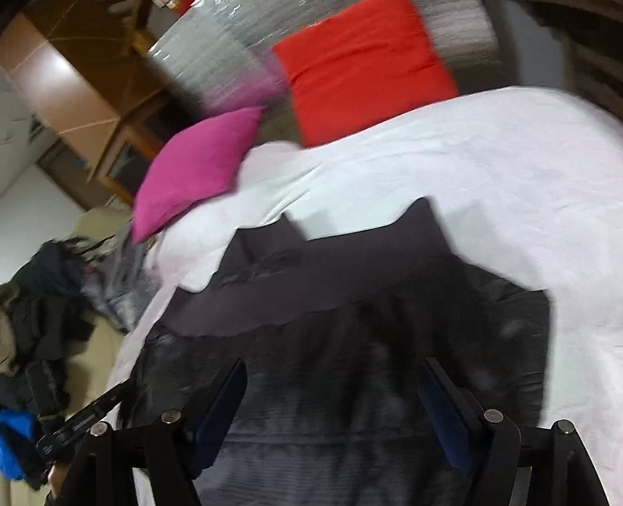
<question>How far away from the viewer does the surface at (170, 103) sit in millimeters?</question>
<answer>824 mm</answer>
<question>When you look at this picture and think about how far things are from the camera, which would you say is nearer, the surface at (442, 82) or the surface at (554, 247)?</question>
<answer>the surface at (554, 247)</answer>
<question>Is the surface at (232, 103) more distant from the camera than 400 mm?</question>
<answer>yes</answer>
